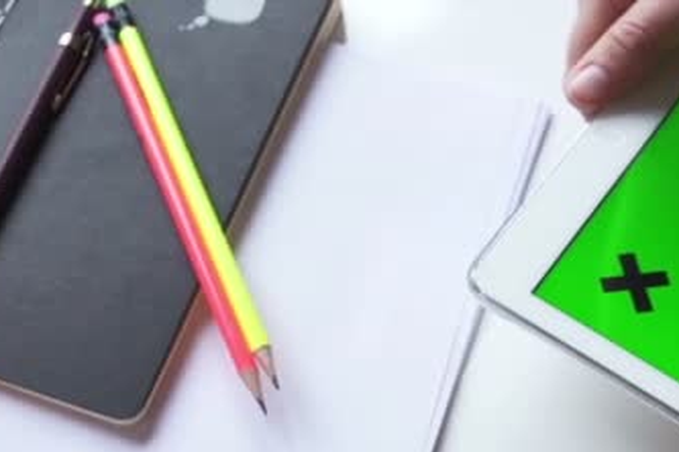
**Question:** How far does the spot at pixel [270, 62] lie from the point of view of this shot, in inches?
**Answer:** Roughly 26.9 inches.

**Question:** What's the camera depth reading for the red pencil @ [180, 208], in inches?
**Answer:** Maybe 25.5 inches.

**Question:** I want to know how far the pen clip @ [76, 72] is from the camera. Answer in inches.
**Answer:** The camera is 26.9 inches from the pen clip @ [76, 72].

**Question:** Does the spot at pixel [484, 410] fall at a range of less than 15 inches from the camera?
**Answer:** No.

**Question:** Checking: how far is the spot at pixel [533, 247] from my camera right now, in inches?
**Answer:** Its depth is about 23.4 inches.

